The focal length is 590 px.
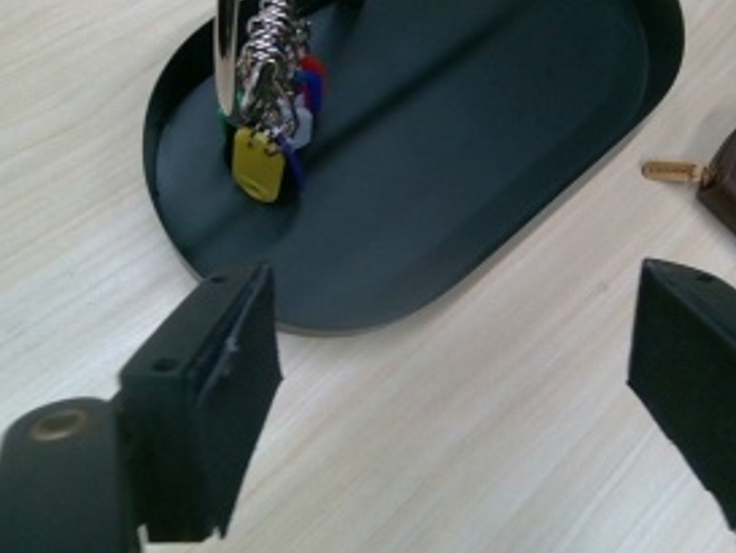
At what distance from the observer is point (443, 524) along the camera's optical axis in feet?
0.817

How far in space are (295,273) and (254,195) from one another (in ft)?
0.126

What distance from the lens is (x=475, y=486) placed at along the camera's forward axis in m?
0.255

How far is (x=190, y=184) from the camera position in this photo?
258 mm

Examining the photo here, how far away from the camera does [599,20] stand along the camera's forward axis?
32.3 cm

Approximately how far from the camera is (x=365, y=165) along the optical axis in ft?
0.906

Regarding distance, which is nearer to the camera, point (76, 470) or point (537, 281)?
point (76, 470)

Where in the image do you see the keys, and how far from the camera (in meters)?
(268, 111), 0.205 meters

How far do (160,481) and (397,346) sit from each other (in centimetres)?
19.3

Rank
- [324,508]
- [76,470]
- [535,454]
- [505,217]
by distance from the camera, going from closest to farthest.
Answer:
1. [76,470]
2. [324,508]
3. [535,454]
4. [505,217]

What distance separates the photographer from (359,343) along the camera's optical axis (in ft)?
0.850

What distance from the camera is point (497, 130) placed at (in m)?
0.294

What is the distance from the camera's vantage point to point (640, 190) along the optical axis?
305 millimetres

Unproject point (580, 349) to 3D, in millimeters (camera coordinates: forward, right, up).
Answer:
(278, 103, -35)

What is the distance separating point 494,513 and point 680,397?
189mm

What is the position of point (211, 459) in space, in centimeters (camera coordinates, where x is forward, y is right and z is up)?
(7.5, -1.9, -2.3)

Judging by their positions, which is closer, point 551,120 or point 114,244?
point 114,244
